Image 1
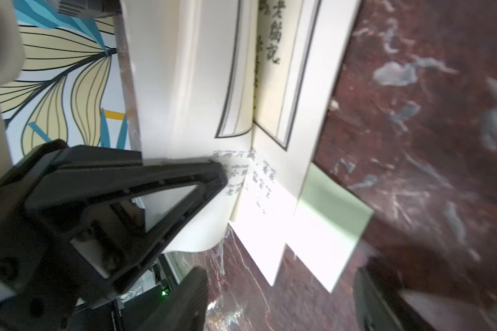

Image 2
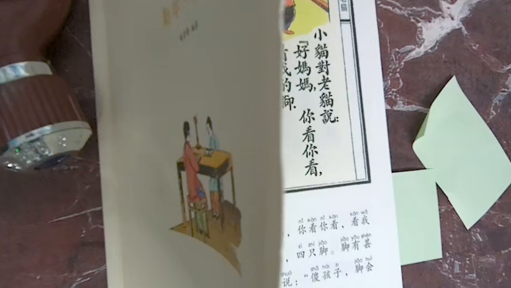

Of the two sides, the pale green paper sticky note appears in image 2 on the right.
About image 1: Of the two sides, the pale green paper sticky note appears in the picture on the right.
